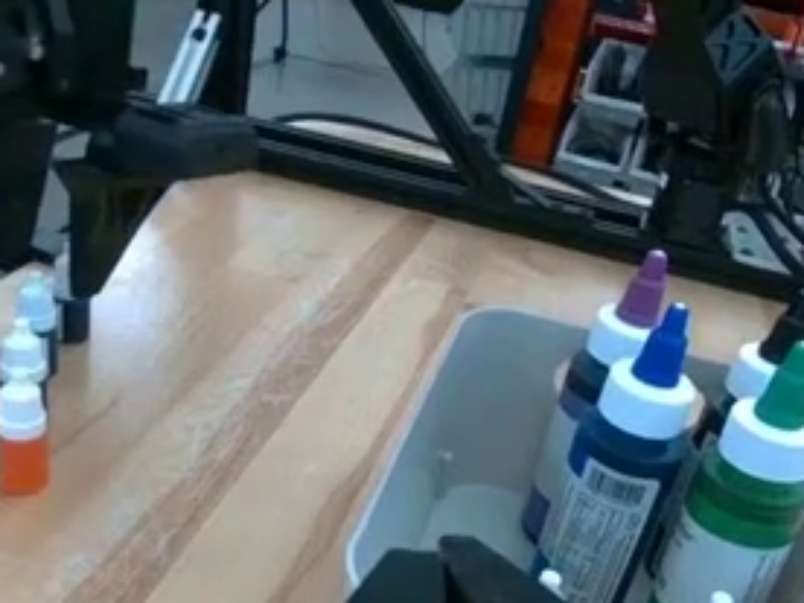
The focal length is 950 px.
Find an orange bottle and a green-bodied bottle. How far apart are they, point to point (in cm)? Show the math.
Orange bottle: pixel (21, 400), depth ~ 34.1 cm
Green-bodied bottle: pixel (753, 487), depth ~ 28.5 cm
Difference across the image ~ 24.2 cm
Depth difference = 34.1 - 28.5 = 5.6 cm
Distance = sqrt(difference across the image**2 + depth difference**2) = sqrt(24.2**2 + 5.6**2) = 24.8 cm
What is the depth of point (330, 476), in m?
0.397
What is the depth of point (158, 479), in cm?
37.7
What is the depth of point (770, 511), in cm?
28.6
